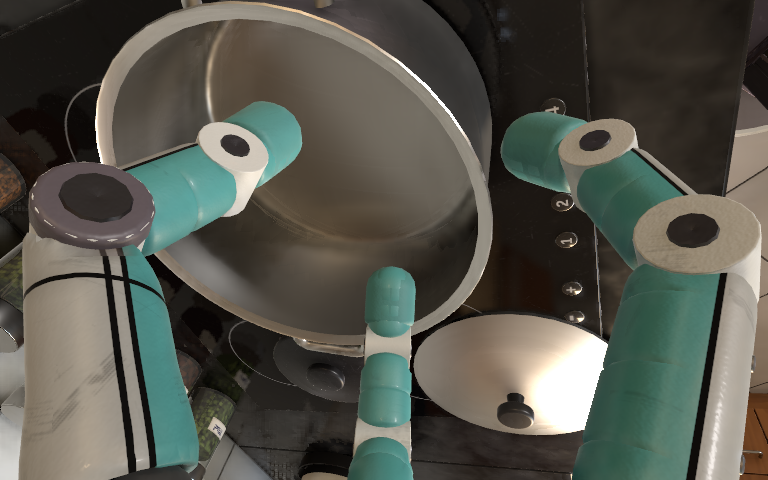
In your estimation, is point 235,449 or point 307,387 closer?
point 307,387

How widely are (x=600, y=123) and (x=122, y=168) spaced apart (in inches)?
3.38

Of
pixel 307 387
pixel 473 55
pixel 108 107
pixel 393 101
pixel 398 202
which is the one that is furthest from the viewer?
pixel 307 387

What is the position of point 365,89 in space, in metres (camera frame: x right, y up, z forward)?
(-0.014, 0.112, 0.331)

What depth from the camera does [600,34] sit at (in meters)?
0.28

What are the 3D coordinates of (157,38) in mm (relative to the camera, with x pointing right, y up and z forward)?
(-110, 98, 218)

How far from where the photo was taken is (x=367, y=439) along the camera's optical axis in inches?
4.58

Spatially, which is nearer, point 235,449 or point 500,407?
point 500,407

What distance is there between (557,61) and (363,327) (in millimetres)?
232

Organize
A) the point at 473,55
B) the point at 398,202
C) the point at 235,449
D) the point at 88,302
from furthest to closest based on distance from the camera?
the point at 235,449
the point at 398,202
the point at 473,55
the point at 88,302

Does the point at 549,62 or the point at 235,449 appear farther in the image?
the point at 235,449

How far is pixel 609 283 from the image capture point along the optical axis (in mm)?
411

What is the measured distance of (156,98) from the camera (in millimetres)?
295

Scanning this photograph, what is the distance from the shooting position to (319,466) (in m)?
0.80

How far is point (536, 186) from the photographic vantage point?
35.5 centimetres

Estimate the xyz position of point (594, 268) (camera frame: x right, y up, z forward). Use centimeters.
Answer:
(18.7, -2.5, 39.6)

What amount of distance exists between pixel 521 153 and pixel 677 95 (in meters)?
0.27

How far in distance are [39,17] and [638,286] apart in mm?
474

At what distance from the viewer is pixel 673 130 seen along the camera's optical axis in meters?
0.31

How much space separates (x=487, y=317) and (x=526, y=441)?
0.917ft

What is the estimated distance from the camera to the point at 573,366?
463mm

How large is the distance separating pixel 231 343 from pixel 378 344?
1.786 ft

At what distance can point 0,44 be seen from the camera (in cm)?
38.1
